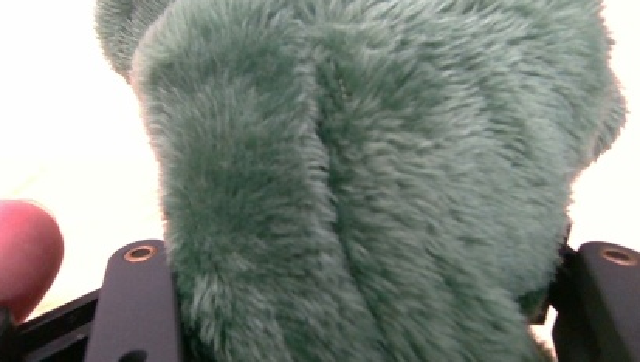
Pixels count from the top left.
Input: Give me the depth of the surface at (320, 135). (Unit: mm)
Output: I'd say 56mm.
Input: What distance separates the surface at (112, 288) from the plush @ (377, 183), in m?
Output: Roughly 0.054m in a straight line.
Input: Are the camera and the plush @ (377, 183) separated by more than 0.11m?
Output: no
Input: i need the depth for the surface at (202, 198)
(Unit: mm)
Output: About 60mm.
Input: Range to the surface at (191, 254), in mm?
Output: Estimated at 61mm.
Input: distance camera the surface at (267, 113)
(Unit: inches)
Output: Somewhere near 2.2in.
